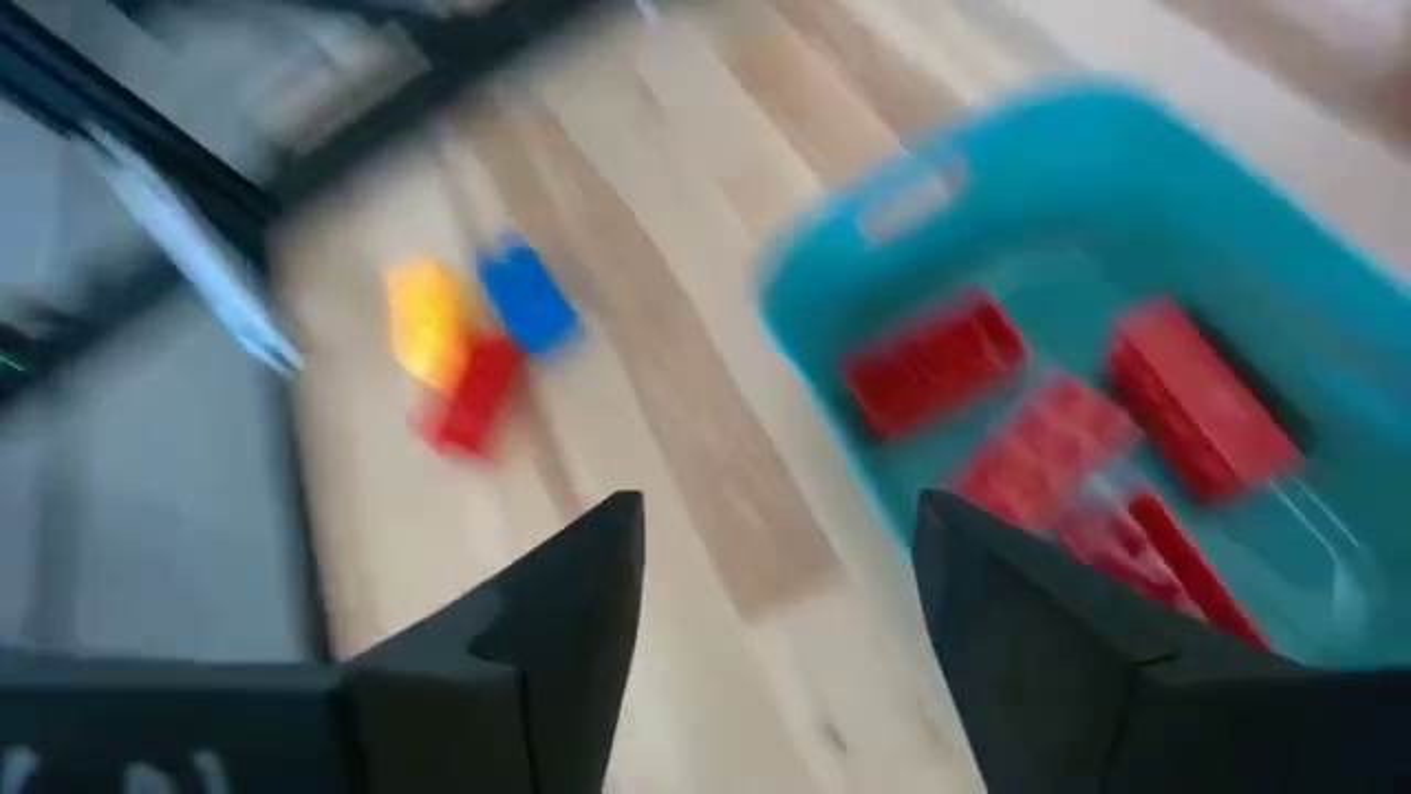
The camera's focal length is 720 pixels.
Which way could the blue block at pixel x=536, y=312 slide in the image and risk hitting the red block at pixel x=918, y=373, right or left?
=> Right.
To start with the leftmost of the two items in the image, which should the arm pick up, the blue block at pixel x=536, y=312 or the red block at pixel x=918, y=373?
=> The blue block.
